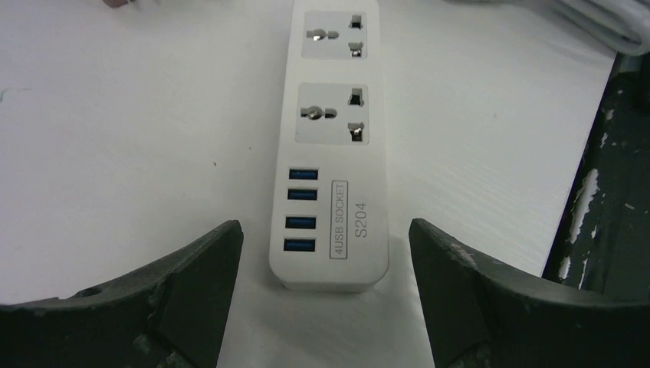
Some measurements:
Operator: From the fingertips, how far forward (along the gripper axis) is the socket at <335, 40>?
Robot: 3.6in
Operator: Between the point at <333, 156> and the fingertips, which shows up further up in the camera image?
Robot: the point at <333, 156>
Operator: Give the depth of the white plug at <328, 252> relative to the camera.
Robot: 5.2in
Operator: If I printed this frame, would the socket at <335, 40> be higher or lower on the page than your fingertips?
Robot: higher
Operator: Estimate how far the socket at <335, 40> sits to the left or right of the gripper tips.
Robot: 0.2in to the right
